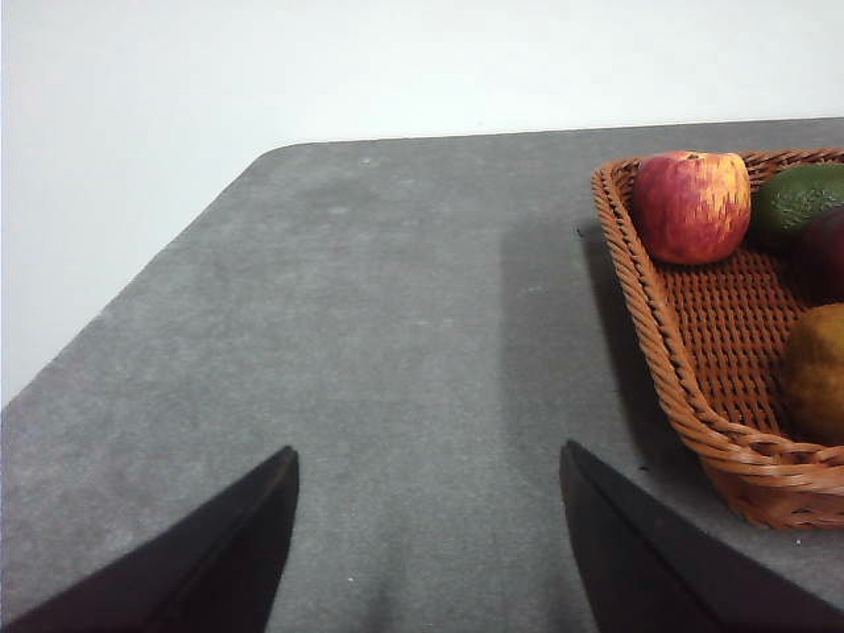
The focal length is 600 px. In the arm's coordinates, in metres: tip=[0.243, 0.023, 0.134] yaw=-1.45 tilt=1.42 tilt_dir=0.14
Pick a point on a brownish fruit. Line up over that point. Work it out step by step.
Brownish fruit: at (814, 373)
Going straight down, the gripper lands: below the picture
Offset right in the picture: about 0.151 m
Offset up in the picture: about 0.113 m
Picture right, in the arm's axes = (cos(yaw), sin(yaw)) = (cos(-1.45), sin(-1.45)) = (0.121, -0.993)
Picture up, in the arm's axes = (-sin(yaw), cos(yaw)) = (0.993, 0.121)
Move = offset right * picture right + offset up * picture up = 0.151 * (0.121, -0.993) + 0.113 * (0.993, 0.121) = (0.130, -0.136) m
Target = tip + move = (0.243, 0.023) + (0.130, -0.136) = (0.373, -0.113) m
Length of the move = sqrt(0.130^2 + (-0.136)^2) = 0.188 m
Lined up before moving (within 0.02 m)? 0.188 >= 0.02, so no
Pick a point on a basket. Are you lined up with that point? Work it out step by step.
Basket: at (712, 356)
Going straight down, the gripper lands: below the picture
Offset right in the picture: about 0.136 m
Offset up in the picture: about 0.170 m
Picture right, in the arm's axes = (cos(yaw), sin(yaw)) = (cos(-1.45), sin(-1.45)) = (0.121, -0.993)
Picture up, in the arm's axes = (-sin(yaw), cos(yaw)) = (0.993, 0.121)
Move = offset right * picture right + offset up * picture up = 0.136 * (0.121, -0.993) + 0.170 * (0.993, 0.121) = (0.185, -0.114) m
Target = tip + move = (0.243, 0.023) + (0.185, -0.114) = (0.428, -0.091) m
Length of the move = sqrt(0.185^2 + (-0.114)^2) = 0.217 m
Lined up (within 0.02 m)? 0.217 >= 0.02, so no
